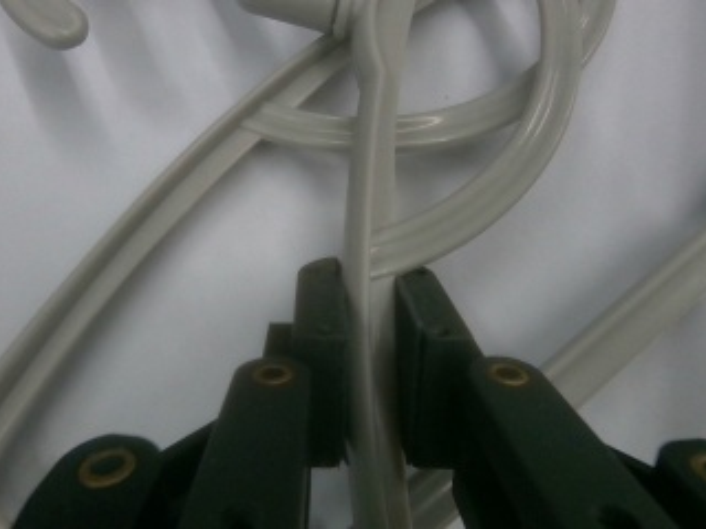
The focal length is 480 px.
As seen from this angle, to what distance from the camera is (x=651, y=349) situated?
12.2 cm

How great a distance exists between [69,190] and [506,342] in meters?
0.112

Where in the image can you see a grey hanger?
[369,221]

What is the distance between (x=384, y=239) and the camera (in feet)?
0.285

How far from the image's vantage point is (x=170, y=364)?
4.16 inches

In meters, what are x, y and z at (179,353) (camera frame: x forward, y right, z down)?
(0.107, -0.039, 0.020)

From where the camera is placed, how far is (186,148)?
4.69 inches

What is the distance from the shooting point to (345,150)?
115 millimetres

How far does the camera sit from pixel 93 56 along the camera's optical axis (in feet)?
0.402

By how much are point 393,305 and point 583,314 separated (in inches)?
2.41

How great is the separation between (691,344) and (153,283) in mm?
131

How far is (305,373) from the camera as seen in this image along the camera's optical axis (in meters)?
0.067

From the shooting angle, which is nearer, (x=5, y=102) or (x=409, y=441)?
(x=409, y=441)

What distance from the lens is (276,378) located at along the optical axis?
0.066 metres

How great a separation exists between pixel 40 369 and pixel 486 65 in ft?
0.441

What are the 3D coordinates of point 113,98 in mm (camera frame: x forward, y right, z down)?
(120, -62, -43)

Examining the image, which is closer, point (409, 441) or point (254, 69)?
point (409, 441)

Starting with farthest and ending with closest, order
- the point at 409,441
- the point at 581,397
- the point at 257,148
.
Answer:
the point at 257,148, the point at 581,397, the point at 409,441
